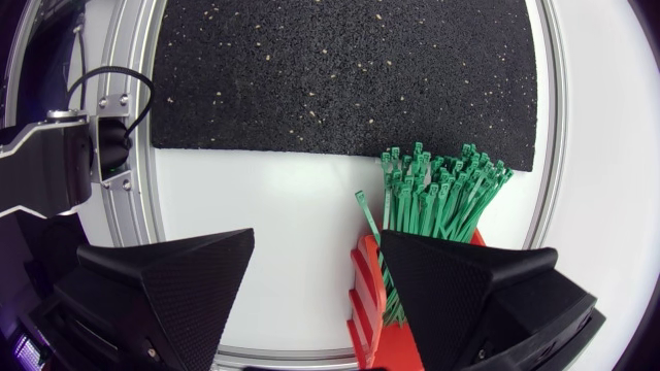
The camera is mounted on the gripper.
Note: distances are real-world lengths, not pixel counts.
Input: What is the direct line distance between the spot at (344,267) and the spot at (403,92)?
Output: 9.3 inches
Input: the depth at the spot at (340,262)?
Output: 11.8 inches
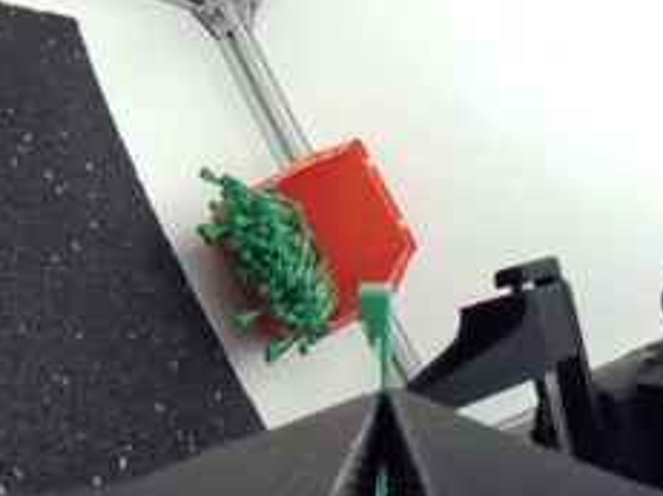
Input: What is the direct line distance between the spot at (67,44) and the spot at (58,391)?
Output: 11.5 inches
Input: the depth at the spot at (67,44)?
Output: 18.9 inches
